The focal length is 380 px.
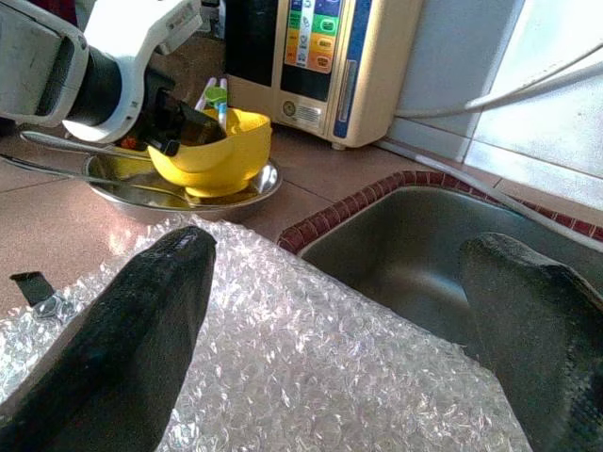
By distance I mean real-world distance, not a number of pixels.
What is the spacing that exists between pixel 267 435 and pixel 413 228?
38.7 centimetres

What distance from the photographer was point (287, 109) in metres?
0.487

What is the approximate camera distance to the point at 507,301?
0.264 feet

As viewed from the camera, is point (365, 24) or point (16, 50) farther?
point (365, 24)

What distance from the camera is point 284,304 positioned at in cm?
19.5

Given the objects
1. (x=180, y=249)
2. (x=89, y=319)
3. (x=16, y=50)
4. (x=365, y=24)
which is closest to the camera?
(x=89, y=319)

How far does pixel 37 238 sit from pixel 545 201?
1.730 feet

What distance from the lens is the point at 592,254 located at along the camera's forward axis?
1.310 feet

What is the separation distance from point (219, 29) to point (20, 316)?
1.400ft

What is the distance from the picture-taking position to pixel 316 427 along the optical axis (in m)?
0.145

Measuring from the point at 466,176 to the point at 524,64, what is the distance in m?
0.154

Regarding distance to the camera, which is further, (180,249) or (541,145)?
(541,145)

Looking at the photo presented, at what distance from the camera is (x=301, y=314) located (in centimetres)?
19.0

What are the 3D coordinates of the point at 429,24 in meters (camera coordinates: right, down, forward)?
(0.175, -0.270, 0.512)

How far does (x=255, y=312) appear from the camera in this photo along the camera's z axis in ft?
0.623

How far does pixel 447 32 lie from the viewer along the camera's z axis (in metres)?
0.502

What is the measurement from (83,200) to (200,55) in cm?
25.8

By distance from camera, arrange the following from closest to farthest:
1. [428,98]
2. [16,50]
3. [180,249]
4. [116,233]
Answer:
[180,249] < [16,50] < [116,233] < [428,98]

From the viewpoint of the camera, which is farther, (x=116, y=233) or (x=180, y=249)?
(x=116, y=233)

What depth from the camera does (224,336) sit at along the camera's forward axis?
176 mm

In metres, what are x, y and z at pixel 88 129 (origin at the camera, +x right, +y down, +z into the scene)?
(-0.135, -0.059, 0.238)

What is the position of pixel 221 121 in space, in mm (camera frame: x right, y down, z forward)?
(-67, -85, 318)

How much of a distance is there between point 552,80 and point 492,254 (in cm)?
47.5
